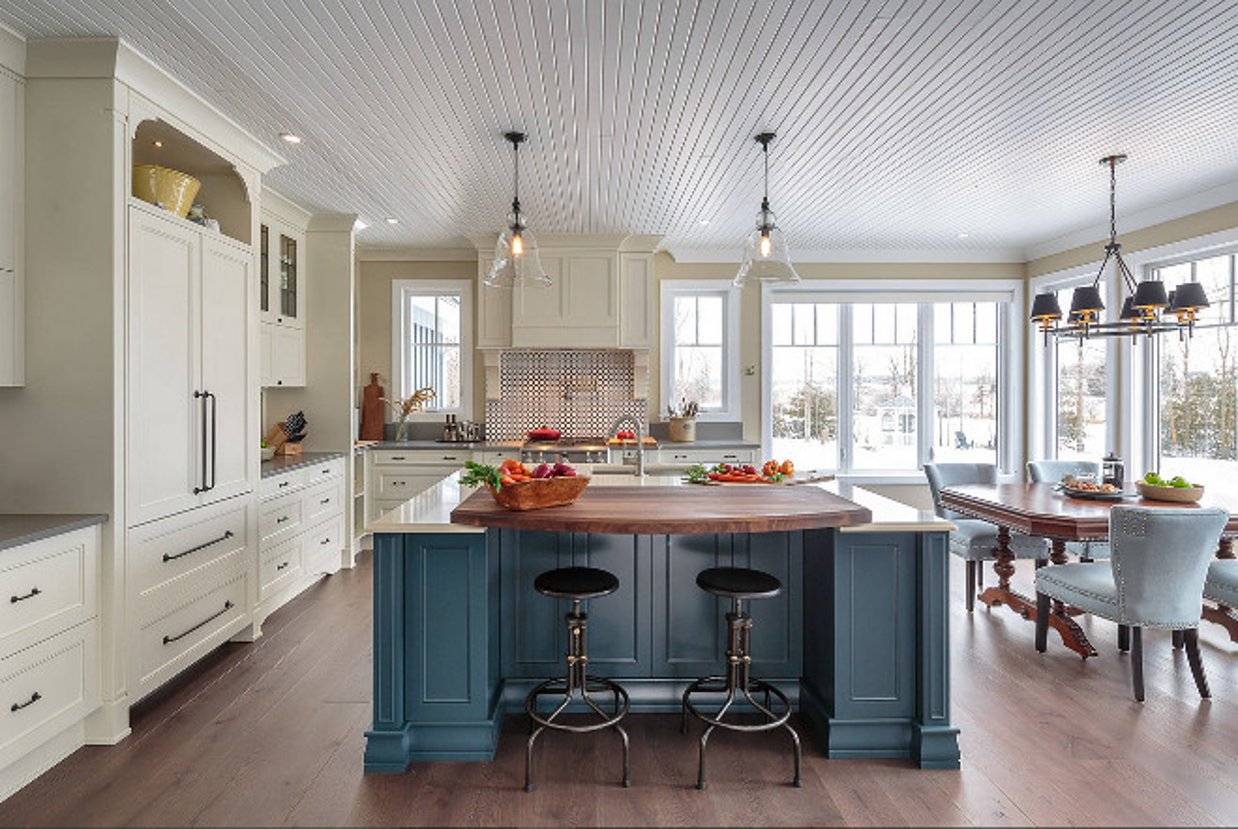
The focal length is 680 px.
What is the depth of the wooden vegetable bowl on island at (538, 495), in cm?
245.3
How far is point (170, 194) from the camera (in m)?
3.011
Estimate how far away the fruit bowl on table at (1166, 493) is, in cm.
361.3
